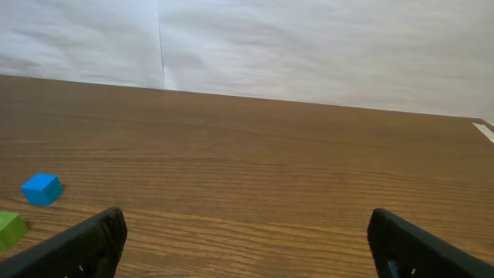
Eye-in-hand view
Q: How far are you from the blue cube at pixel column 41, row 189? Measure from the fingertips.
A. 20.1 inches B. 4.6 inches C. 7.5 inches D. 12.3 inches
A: D
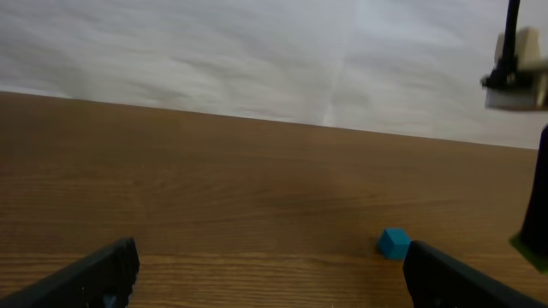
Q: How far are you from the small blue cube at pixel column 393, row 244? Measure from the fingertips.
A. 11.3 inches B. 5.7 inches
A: A
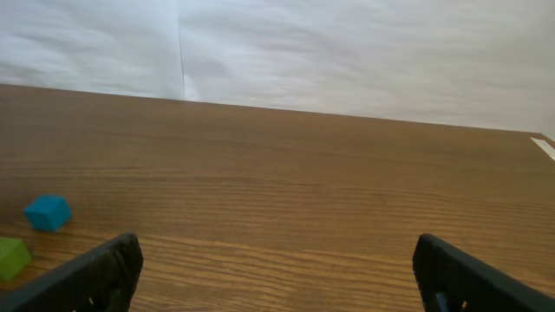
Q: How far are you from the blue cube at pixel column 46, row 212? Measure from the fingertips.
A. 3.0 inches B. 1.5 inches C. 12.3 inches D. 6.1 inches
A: C
